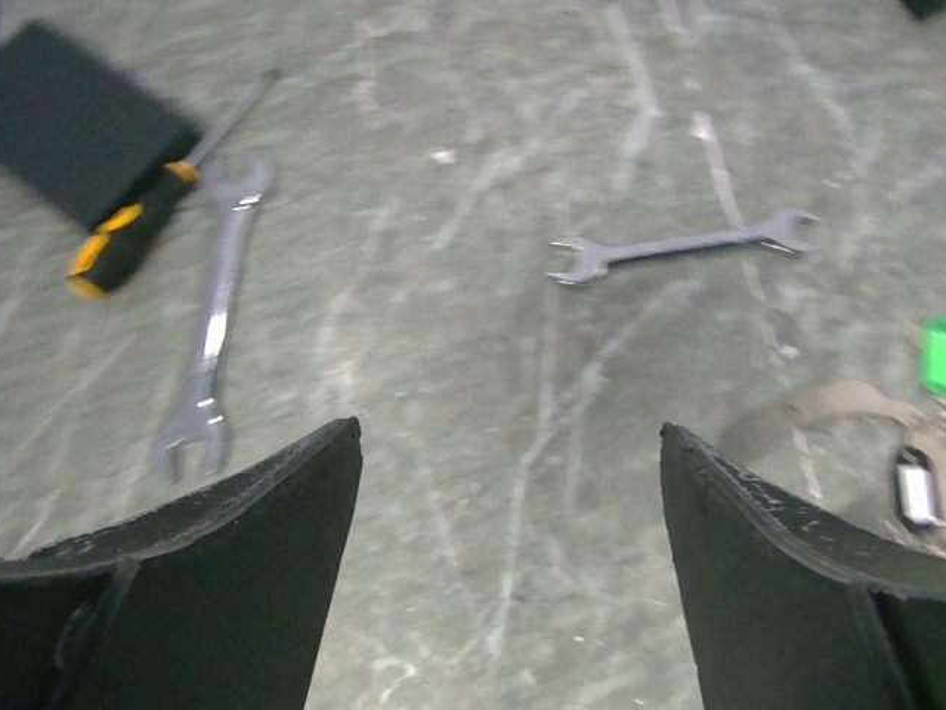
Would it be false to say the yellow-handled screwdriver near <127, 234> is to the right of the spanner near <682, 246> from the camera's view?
yes
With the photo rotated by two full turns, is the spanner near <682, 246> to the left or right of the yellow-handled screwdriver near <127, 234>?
right
